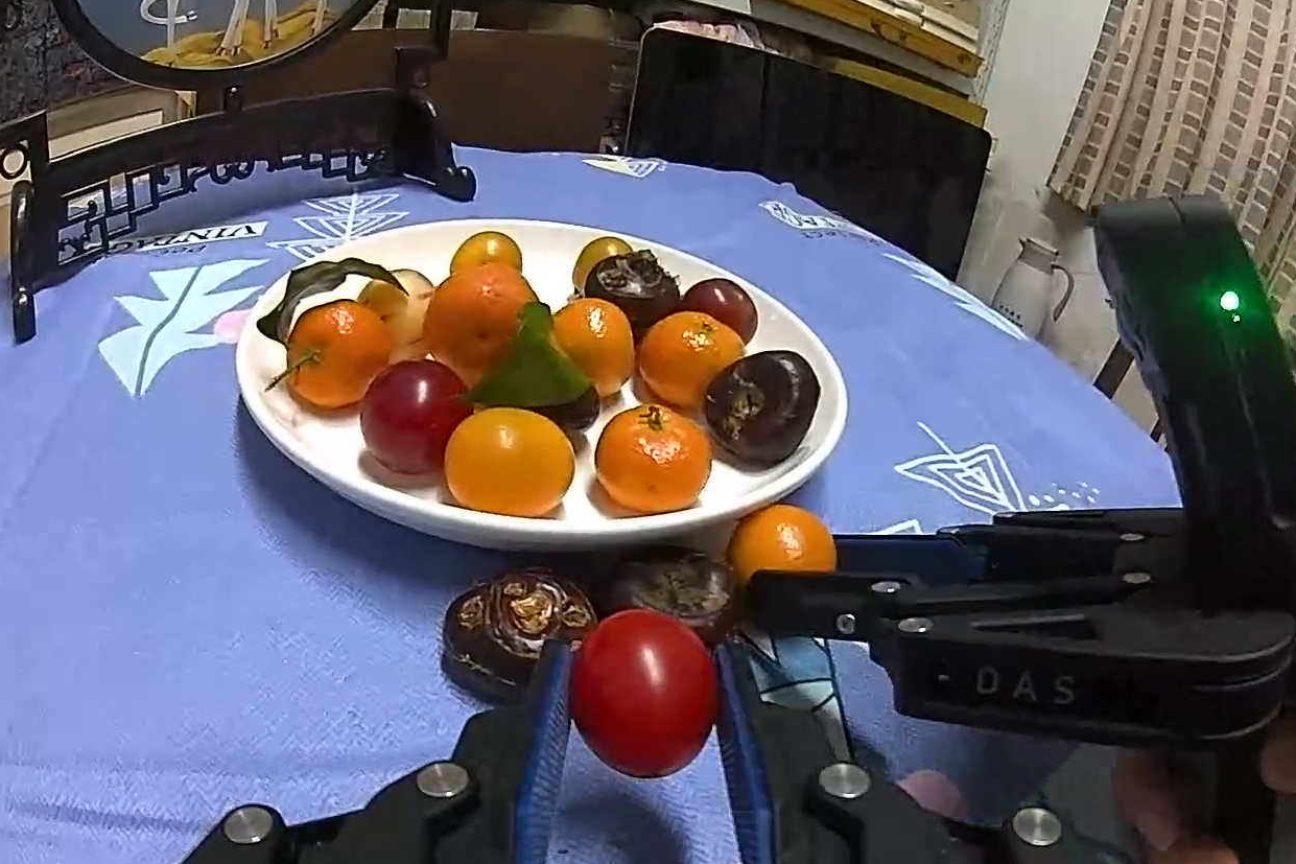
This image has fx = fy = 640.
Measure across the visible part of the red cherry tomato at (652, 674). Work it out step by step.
True size ≈ 3.0 cm
Endpoints: (607, 765), (679, 621)
Apparent size = √((679 - 607)² + (765 - 621)²) = 161 px
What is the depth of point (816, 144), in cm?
122.8
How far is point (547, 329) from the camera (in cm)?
19.9
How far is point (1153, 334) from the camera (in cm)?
8.7
